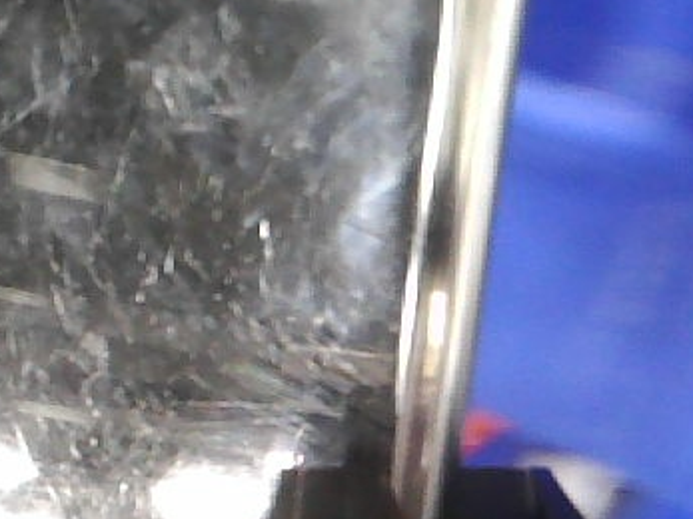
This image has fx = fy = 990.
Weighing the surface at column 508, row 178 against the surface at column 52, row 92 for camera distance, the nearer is the surface at column 52, row 92.
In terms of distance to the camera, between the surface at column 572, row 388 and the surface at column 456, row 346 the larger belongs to the surface at column 572, row 388.
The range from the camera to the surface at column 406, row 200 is 12.9 centimeters.
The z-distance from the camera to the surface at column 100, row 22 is 14.3 centimeters.
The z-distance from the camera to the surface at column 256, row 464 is 14.1 centimeters.
